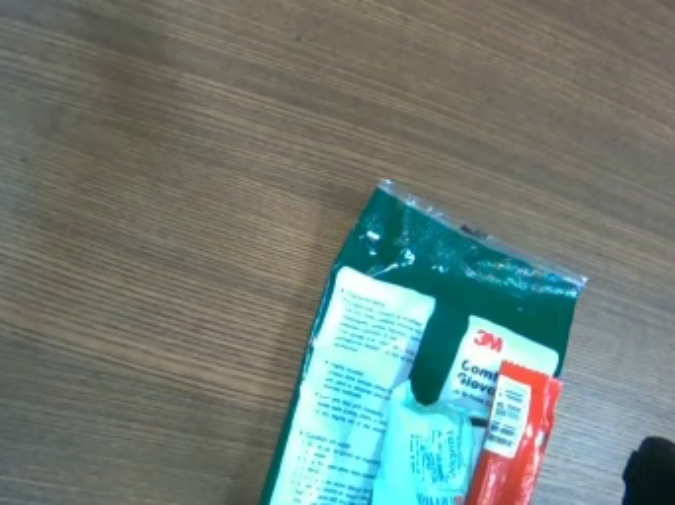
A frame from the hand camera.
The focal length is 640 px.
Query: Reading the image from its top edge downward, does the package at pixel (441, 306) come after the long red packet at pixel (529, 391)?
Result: No.
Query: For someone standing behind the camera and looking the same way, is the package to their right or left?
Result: Right.
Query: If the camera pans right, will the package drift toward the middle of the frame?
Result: Yes.
